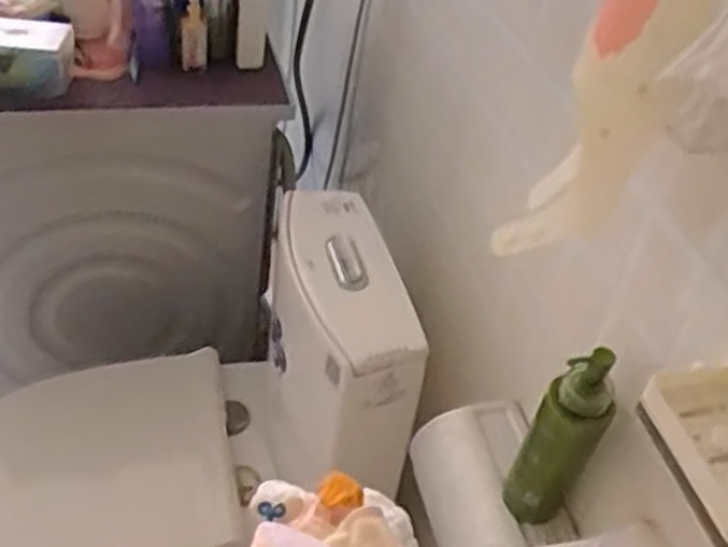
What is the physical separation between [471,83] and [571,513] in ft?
2.233

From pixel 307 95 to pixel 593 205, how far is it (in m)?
1.377

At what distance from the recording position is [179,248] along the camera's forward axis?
1.497 meters

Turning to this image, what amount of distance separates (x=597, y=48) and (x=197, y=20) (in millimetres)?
819

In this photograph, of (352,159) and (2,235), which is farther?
(352,159)

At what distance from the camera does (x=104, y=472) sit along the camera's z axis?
2083 millimetres

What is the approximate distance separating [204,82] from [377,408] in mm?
623

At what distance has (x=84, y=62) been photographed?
1.291m

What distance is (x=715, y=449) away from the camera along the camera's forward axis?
24.29 inches

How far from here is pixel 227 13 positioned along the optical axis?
132.2 centimetres

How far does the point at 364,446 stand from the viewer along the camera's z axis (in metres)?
1.156

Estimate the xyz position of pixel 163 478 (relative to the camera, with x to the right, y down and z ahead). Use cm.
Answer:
(-50.7, 51.8, 212.3)

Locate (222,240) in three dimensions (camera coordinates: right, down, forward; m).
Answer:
(-0.255, -0.058, 1.518)

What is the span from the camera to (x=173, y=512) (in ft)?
7.206

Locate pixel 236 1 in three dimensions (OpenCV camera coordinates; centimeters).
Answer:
(-19.7, -41.3, 131.3)

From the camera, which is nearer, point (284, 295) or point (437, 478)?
point (437, 478)

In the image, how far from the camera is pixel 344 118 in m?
1.870

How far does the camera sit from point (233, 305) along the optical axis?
1672mm

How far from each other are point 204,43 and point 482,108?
440 mm

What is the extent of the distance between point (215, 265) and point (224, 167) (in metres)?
0.237

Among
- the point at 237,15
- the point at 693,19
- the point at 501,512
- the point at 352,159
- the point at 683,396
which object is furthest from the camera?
the point at 352,159

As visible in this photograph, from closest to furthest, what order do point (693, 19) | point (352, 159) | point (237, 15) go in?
point (693, 19) < point (237, 15) < point (352, 159)

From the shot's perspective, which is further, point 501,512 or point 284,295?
point 284,295
